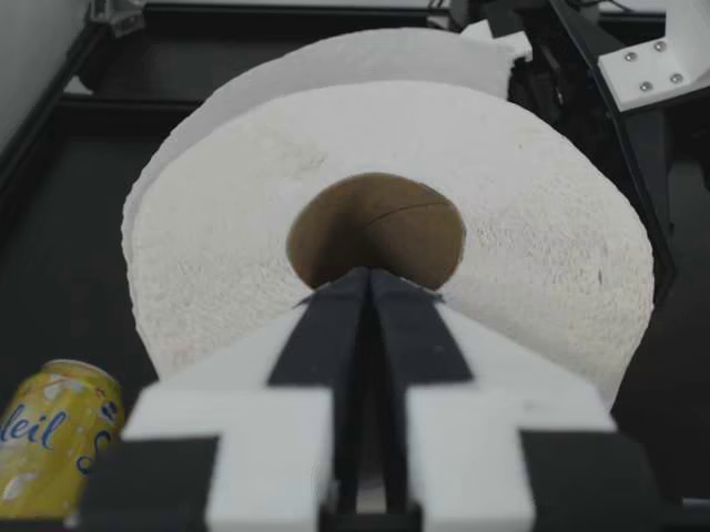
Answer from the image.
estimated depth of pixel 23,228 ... 19 inches
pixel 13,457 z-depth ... 13 inches
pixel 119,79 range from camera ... 24 inches
